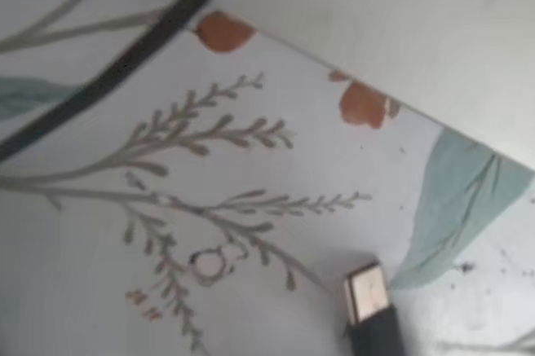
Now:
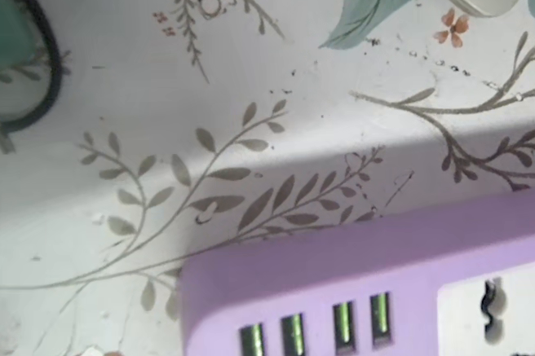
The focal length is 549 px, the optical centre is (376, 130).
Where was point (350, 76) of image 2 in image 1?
[432, 322]
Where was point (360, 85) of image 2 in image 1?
[448, 331]
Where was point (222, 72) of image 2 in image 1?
[238, 353]
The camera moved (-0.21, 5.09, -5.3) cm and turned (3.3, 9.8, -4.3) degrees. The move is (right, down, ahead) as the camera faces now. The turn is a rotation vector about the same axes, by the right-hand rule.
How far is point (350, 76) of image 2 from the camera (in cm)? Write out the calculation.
Same point in image 1: (432, 322)
Lens distortion: small, but non-square pixels can throw off triangulation
Depth: about 14.7 cm
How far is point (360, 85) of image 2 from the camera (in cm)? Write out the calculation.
Same point in image 1: (448, 331)
Lens distortion: small, but non-square pixels can throw off triangulation
Depth: about 14.9 cm
